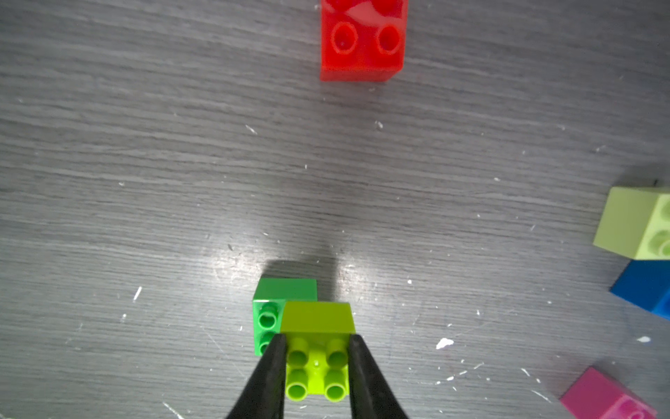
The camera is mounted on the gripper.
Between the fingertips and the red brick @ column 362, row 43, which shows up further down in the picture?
the fingertips

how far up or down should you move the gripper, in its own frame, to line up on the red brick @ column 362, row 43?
up 10.1 cm

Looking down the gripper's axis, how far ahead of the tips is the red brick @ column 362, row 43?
4.2 cm

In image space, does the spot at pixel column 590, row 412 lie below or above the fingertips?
below

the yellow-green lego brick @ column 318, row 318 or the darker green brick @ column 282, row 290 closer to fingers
the yellow-green lego brick

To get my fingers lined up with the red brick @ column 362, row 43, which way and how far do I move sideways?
right 1.4 cm

